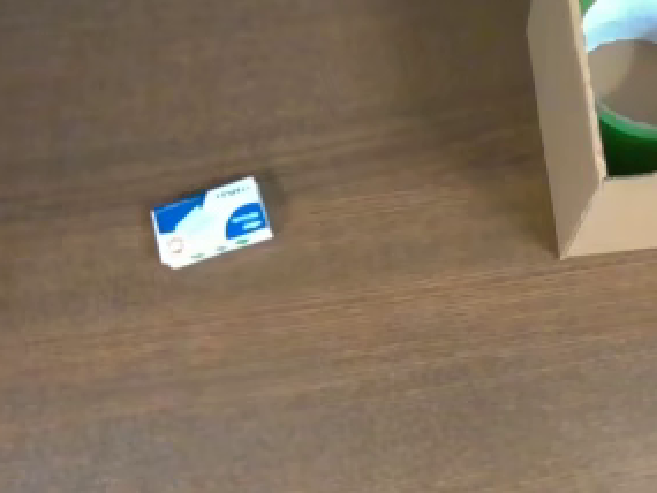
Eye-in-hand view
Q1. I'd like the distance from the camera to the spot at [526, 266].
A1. 36.7 cm

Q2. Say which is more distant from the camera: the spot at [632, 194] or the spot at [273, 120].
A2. the spot at [273, 120]

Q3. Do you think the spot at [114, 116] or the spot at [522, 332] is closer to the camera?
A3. the spot at [522, 332]

